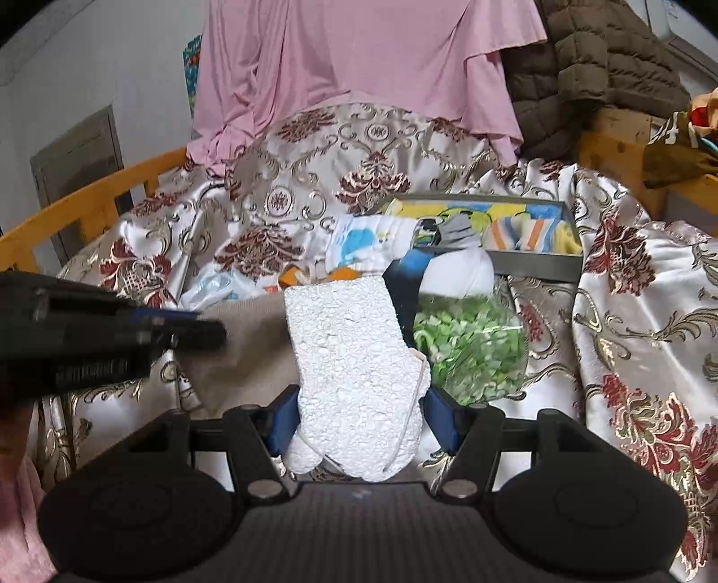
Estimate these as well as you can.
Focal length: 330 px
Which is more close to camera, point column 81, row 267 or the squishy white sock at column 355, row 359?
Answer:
The squishy white sock at column 355, row 359
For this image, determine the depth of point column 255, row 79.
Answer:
971 mm
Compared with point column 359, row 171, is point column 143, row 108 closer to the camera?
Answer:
No
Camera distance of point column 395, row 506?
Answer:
52 mm
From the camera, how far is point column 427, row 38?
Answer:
845 mm
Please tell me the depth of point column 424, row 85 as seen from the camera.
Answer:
931 mm
